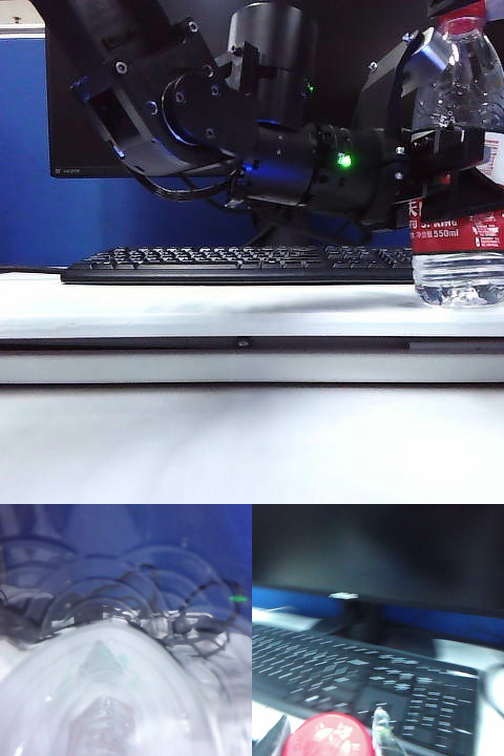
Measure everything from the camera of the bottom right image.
Operator: How far are the pincers' tips from the small round red cap at (328, 735), in inches?
Robot: Around 0.4 inches.
